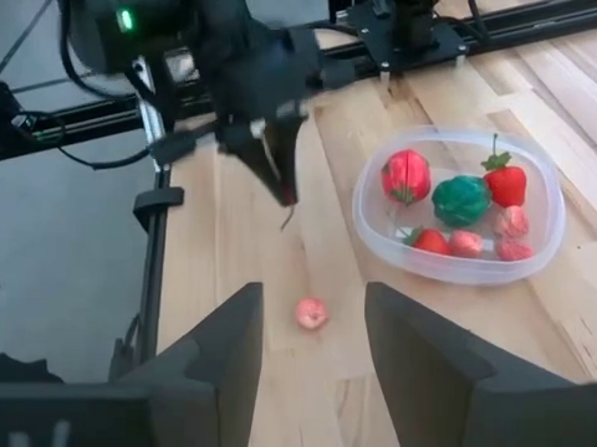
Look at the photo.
Next, the distance between the spot at (228, 55) and the spot at (336, 123). (in cm) Tell me briefly. The real-world distance between the spot at (228, 55) and the spot at (336, 123) is approximately 26 centimetres.
How far does the camera sit from the spot at (228, 55)? (in cm) Tell me briefly. The distance between the lens and the spot at (228, 55) is 28 centimetres.
Depth check: is the spot at (331, 226) in front of the spot at (336, 123) from the camera's point of view? Yes
